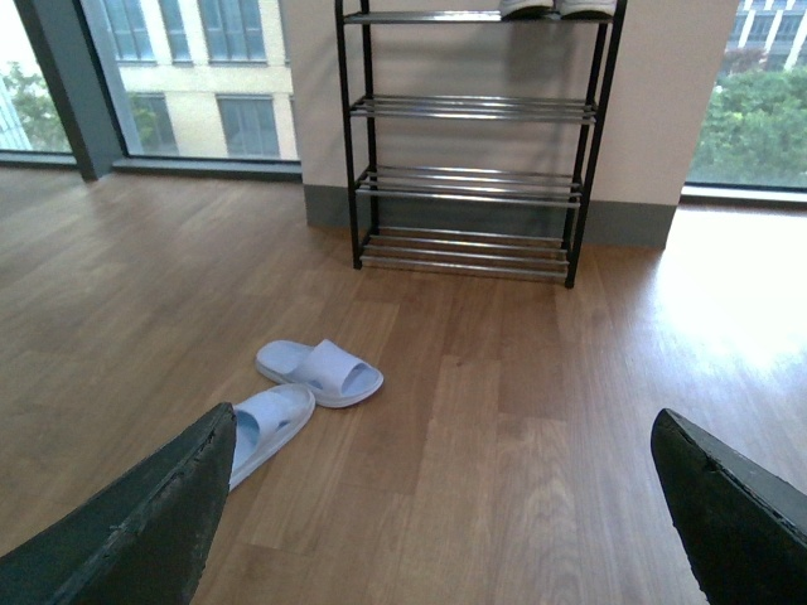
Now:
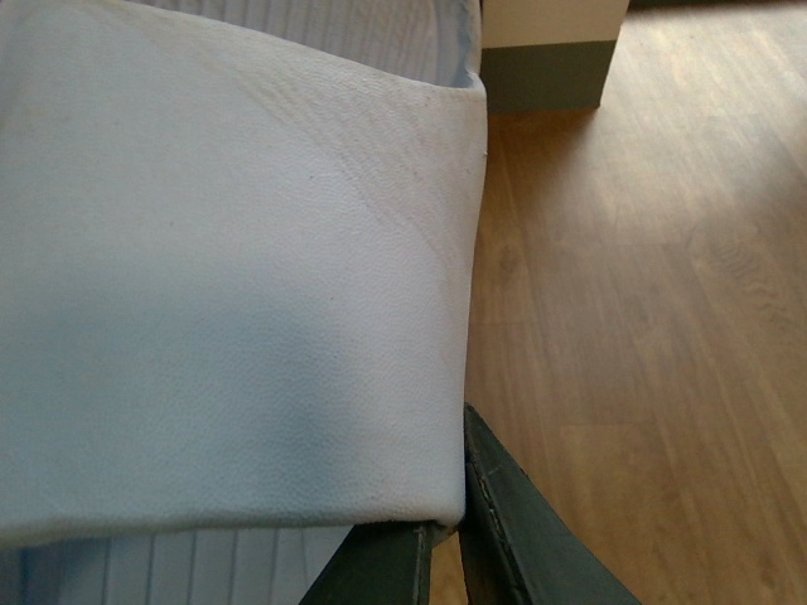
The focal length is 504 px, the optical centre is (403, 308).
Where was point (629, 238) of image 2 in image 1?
hidden
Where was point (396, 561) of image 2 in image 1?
on the gripper
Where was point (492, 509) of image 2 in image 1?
on the gripper
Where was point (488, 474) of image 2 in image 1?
on the gripper
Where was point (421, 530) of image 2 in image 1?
on the gripper
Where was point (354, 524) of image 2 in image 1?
on the gripper
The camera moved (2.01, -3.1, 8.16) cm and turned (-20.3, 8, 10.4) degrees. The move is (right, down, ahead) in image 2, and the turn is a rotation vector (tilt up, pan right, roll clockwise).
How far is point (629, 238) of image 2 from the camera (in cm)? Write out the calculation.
Same point in image 1: hidden, so can't triangulate
Depth by eye ≈ 66.7 cm
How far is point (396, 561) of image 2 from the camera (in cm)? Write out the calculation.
Same point in image 1: it moves with the camera, so can't triangulate
Depth by eye ≈ 6.1 cm
